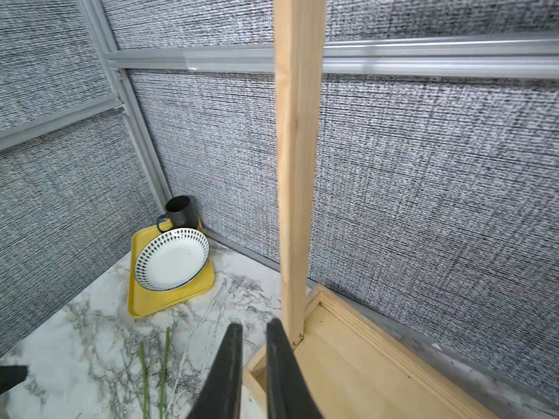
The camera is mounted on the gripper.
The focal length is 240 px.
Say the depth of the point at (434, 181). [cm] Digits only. 36.6
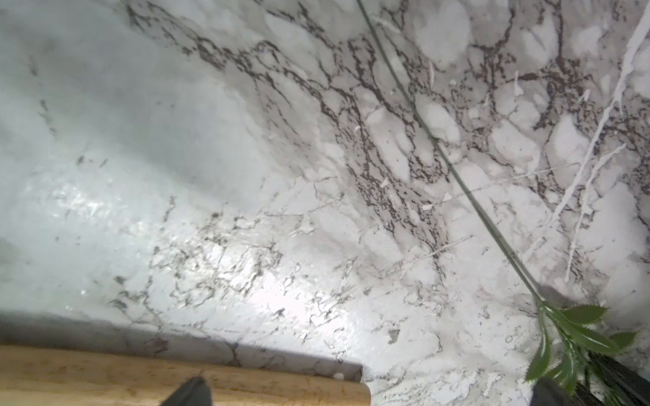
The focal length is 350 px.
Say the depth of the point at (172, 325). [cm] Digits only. 14.8
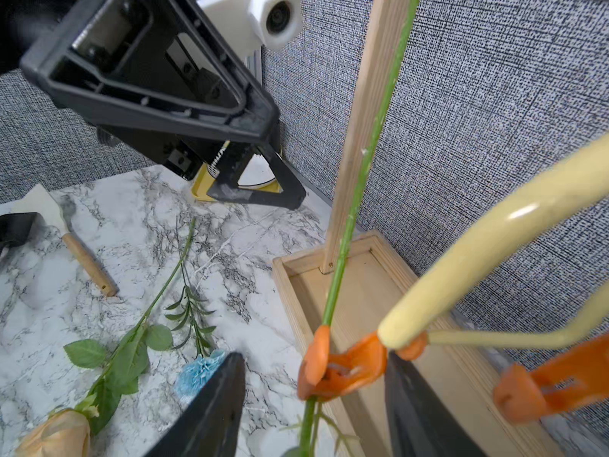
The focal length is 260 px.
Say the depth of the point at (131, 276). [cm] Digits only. 49.5
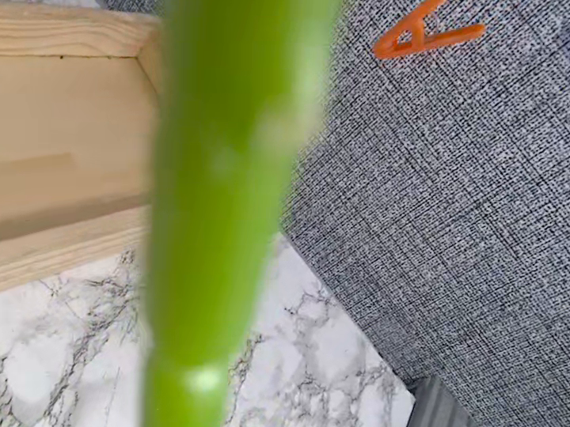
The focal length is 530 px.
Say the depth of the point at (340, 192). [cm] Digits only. 72.9
